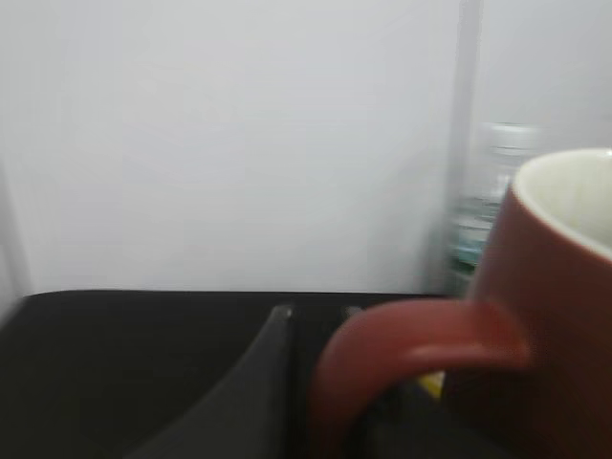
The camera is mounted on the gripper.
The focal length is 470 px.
The distance from the camera to the spot at pixel (90, 281) is 17.2 inches.
The spot at pixel (298, 75) appears at a camera distance of 14.7 inches.
The distance from the camera to the spot at pixel (59, 307) is 16.2 inches.
